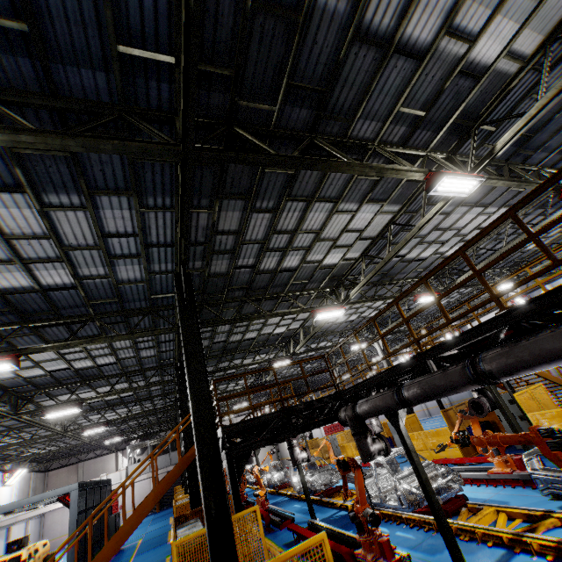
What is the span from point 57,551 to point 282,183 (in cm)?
1066

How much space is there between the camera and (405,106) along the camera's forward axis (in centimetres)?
662

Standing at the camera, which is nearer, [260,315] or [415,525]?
[415,525]

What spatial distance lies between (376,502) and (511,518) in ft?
13.3

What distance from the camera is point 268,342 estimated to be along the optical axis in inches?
765

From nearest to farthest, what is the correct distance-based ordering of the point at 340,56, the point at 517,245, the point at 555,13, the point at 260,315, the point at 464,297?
the point at 517,245 < the point at 340,56 < the point at 555,13 < the point at 260,315 < the point at 464,297

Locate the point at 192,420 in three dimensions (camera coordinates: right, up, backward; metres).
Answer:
(-1.85, -2.92, -5.89)

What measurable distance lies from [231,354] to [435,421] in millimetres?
26643

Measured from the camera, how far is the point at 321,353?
2717 centimetres

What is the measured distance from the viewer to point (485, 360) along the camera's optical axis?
15.0 ft

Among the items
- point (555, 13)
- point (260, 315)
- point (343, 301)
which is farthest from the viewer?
point (343, 301)

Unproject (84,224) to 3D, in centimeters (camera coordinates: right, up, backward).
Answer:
(-477, 138, -683)

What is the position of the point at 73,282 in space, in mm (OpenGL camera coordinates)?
(-6259, -40, -8469)

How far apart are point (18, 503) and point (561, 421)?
79.1ft

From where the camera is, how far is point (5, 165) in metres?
5.22

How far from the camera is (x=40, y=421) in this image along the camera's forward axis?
16.4m

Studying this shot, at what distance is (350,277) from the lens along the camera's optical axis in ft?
46.3

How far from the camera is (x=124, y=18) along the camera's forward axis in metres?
4.04

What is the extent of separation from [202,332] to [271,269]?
19.1ft

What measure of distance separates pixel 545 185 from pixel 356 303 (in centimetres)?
1042

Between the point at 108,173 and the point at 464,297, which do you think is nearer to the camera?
the point at 108,173

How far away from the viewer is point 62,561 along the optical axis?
75.4ft

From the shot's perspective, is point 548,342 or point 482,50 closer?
point 548,342
